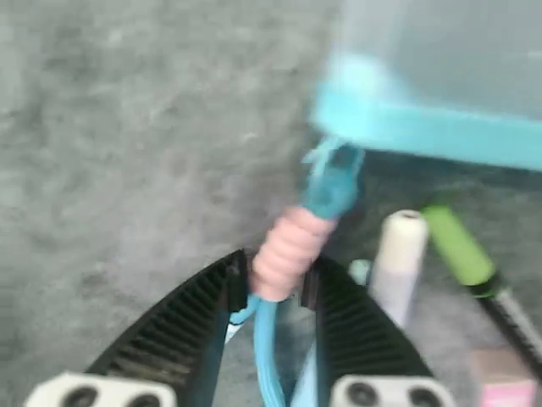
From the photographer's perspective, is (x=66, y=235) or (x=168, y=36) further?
(x=66, y=235)

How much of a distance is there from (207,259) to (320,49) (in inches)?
2.87

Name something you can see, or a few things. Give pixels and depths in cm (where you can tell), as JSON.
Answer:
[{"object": "green marker", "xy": [461, 251], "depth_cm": 11.4}, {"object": "white marker", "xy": [399, 253], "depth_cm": 11.2}, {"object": "blue cord", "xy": [270, 355]}]

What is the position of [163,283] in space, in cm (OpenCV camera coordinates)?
(-3.9, 2.7, 13.0)

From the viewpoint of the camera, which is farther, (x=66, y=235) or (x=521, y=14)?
(x=66, y=235)

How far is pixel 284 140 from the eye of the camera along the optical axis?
0.110 meters

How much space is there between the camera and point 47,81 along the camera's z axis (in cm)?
10.4

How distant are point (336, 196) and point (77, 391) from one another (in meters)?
0.072

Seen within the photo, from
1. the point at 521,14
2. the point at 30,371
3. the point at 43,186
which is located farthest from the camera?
the point at 30,371

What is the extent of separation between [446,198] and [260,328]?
0.240 ft

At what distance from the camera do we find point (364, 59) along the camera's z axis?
10.0 centimetres

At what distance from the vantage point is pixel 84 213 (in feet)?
0.394

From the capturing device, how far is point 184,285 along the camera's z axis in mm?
107

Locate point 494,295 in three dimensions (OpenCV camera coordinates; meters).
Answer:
(0.070, 0.030, 0.124)

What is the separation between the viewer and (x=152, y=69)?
0.102 m

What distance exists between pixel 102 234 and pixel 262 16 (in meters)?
0.082

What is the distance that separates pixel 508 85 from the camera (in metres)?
0.103

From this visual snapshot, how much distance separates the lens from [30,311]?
137mm
